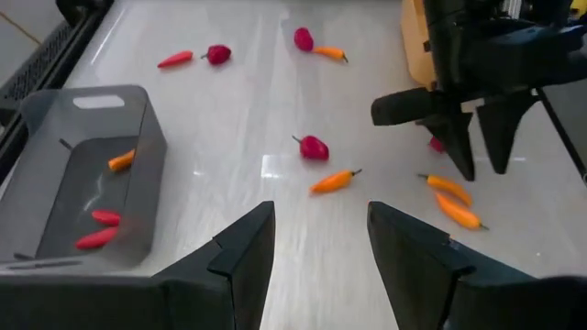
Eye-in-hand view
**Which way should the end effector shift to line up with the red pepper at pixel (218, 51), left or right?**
Left

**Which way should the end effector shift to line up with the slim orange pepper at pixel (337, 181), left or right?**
Right

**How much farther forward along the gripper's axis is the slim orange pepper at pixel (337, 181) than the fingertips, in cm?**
22.9 cm

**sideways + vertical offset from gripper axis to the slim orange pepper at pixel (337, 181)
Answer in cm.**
Right by 3.7 cm, then down by 8.0 cm

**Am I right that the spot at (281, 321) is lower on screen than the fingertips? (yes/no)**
Yes

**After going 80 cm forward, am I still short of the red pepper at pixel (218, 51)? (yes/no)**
No

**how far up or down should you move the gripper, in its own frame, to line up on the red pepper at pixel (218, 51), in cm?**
Up by 6.8 cm

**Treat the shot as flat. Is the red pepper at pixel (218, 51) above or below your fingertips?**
Above

